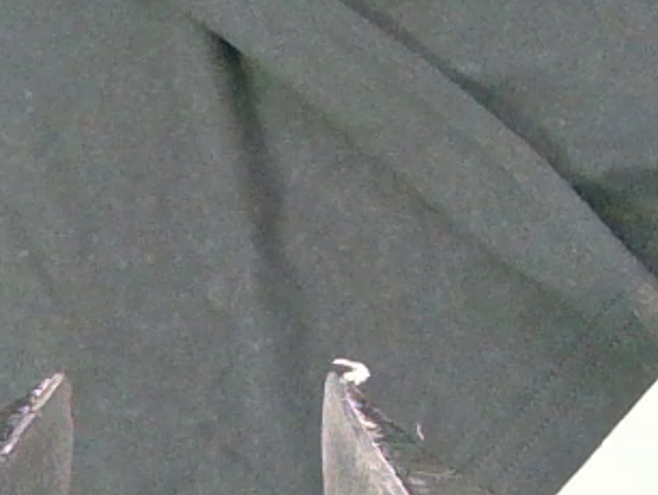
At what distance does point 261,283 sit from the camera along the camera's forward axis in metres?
0.264

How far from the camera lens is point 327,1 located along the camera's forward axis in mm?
251

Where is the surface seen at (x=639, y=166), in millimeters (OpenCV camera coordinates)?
(80, -21, 232)

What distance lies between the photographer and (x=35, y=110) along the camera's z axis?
286 mm

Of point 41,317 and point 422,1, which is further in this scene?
point 41,317

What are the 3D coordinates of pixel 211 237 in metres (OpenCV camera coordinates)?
(-0.038, -0.003, 0.268)

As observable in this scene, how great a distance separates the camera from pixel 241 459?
0.261 meters

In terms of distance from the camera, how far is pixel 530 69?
24.5 cm

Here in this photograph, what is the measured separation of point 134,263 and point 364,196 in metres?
0.079

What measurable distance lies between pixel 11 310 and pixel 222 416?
85mm

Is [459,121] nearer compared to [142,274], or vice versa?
[459,121]

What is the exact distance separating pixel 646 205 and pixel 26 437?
180 millimetres

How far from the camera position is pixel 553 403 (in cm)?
24.2

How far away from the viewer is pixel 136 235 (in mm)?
275

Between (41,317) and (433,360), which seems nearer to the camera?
(433,360)

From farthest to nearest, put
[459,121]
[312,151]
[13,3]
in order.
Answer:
[13,3] → [312,151] → [459,121]

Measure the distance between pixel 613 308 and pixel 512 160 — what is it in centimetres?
4.6

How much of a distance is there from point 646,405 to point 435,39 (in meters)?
0.117

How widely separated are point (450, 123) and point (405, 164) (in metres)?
0.017

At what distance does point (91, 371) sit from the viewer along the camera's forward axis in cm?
27.6

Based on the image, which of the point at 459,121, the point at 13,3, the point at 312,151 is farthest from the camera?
the point at 13,3

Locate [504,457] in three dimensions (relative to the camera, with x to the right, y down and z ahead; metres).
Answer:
(0.049, 0.060, 0.244)

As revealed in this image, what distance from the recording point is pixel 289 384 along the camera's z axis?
25.9cm
